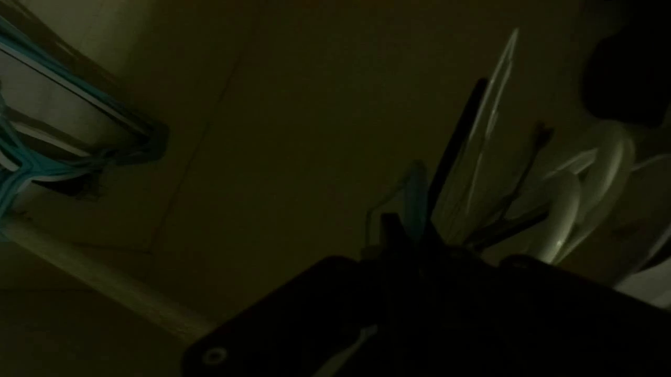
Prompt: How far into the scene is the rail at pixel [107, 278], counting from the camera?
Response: roughly 0.413 metres

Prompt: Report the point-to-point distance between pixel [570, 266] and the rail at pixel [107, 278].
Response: roughly 0.683 metres

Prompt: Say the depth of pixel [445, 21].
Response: roughly 0.796 metres

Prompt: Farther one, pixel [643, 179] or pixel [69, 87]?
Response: pixel [643, 179]

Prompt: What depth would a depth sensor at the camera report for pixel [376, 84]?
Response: roughly 0.804 metres

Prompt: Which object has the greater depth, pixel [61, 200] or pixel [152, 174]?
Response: pixel [152, 174]

